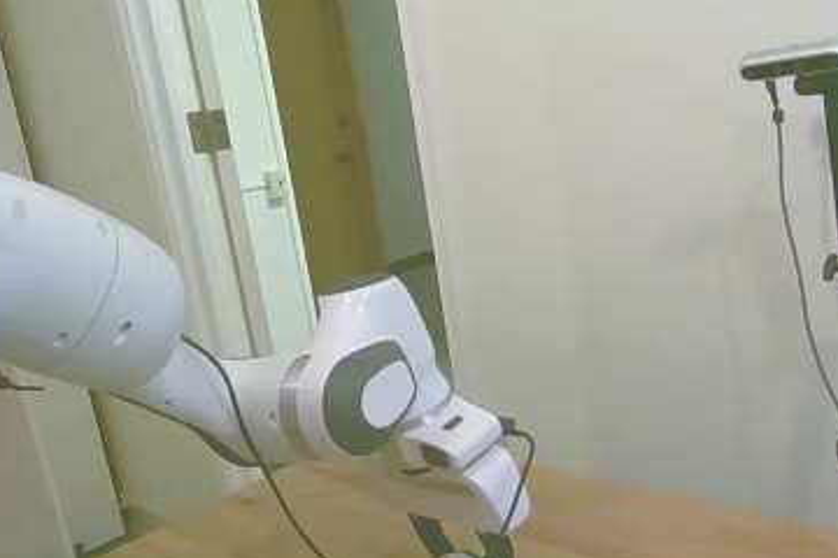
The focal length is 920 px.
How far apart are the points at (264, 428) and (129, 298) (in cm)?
22.9
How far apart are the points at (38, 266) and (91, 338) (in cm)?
5.6
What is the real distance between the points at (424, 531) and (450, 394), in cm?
17.4
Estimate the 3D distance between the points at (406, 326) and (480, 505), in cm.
17.7
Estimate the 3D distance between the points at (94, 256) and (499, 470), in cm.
40.5
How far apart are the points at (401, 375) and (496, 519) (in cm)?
16.3
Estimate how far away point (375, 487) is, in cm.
95.2
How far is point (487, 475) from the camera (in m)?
0.814
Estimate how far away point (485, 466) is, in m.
0.818
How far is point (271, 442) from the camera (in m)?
0.766
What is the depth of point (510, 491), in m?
0.826
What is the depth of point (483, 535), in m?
0.872
